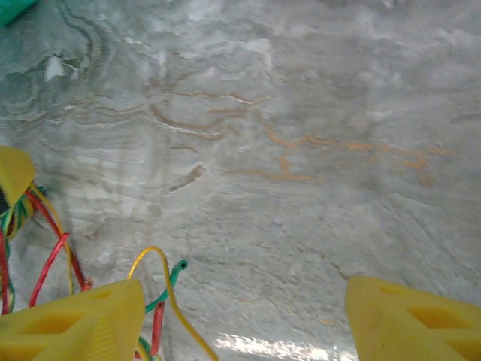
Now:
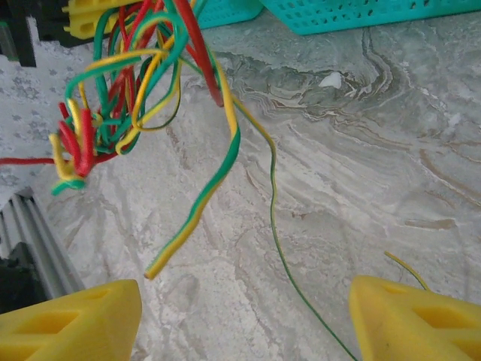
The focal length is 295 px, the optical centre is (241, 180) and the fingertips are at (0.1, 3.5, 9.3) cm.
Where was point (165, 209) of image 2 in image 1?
out of view
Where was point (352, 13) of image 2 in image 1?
out of view
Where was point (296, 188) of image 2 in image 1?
[77, 208]
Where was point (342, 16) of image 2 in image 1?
out of view
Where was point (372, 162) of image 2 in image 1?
[122, 141]
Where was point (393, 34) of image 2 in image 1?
out of view
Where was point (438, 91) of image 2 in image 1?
[139, 34]
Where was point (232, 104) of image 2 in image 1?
out of view
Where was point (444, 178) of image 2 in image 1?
[178, 125]
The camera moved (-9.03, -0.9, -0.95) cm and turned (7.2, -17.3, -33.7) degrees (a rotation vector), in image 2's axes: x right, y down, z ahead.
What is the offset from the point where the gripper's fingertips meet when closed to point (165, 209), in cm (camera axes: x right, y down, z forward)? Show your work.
In image 1: out of view, so can't triangulate
Depth ≈ 30.2 cm
Right of the camera = (x - centre x) × depth / focal length = (165 - 241) × 30.2 / 295 = -7.8 cm
Down from the camera = (y - centre y) × depth / focal length = (209 - 180) × 30.2 / 295 = 3.0 cm
Offset = (right, down, depth) - fingertips = (-7.8, 3.0, 30.2) - (0.1, 3.5, 9.3) = (-7.9, -0.5, 20.9) cm
Between the fingers? no
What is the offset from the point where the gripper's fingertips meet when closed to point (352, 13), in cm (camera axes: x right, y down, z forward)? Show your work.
In image 1: out of view, so can't triangulate
Depth ≈ 25.3 cm
Right of the camera ≈ 9.6 cm
Down from the camera ≈ -14.5 cm
Offset = (right, down, depth) - fingertips = (9.6, -14.5, 25.3) - (0.1, 3.5, 9.3) = (9.5, -18.0, 16.0) cm
Between the fingers? no
